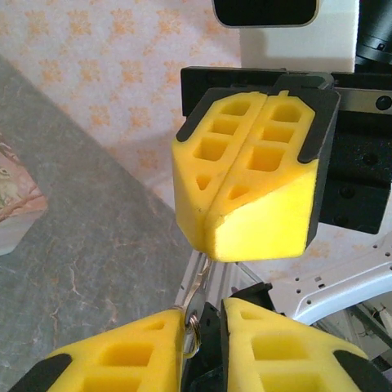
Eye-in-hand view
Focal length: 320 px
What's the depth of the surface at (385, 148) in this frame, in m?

That's 0.131 meters.

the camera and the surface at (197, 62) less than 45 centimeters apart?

nope

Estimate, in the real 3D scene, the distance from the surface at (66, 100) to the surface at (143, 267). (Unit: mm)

roughly 434 millimeters

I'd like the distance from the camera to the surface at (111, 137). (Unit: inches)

28.8 inches from the camera.

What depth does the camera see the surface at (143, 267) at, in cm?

Approximately 53.2 centimeters.

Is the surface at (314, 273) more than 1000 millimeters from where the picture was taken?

nope

